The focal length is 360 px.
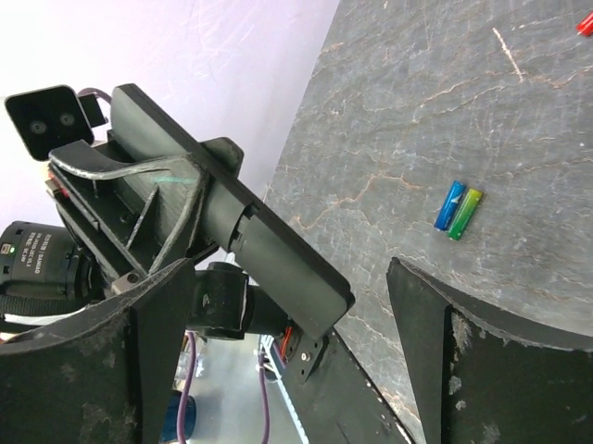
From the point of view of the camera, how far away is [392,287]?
14.5 centimetres

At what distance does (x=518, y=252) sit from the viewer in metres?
0.25

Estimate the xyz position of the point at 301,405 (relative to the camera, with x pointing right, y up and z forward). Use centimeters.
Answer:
(0.8, -21.8, 42.8)

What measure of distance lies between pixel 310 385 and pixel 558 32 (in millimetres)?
406

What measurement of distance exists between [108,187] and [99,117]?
0.264 ft

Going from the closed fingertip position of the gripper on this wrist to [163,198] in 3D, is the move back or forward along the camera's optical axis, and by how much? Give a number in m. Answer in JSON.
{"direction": "forward", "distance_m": 0.028}

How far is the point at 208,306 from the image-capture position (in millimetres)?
406

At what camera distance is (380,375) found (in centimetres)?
33.9

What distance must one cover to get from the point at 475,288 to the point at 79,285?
0.30 metres

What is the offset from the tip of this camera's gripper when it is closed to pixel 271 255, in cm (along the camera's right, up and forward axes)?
(-0.8, 0.4, 0.8)

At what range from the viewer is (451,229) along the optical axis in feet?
0.97

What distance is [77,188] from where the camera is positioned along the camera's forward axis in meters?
0.21

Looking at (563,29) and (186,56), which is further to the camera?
(186,56)

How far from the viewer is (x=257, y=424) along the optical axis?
0.51 metres

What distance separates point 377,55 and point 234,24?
0.27 meters

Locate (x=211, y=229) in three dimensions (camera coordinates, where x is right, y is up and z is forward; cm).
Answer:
(-4.0, -0.4, 17.6)

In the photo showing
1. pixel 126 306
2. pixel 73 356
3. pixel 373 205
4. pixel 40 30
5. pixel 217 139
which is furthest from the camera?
pixel 40 30

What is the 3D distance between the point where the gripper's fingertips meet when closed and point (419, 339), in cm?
5.8

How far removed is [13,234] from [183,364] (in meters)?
0.58

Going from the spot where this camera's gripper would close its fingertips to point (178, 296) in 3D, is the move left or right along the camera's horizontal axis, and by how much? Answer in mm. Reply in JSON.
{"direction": "left", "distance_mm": 40}

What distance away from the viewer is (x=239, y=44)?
0.61 metres

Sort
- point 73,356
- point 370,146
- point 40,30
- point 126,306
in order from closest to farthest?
point 73,356, point 126,306, point 370,146, point 40,30

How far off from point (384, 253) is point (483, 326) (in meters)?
0.29

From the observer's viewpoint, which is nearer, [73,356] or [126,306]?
[73,356]

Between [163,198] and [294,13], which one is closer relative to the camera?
[163,198]

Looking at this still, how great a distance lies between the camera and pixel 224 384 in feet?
2.11

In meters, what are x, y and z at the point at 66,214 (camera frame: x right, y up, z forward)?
(-0.138, 0.005, 0.217)
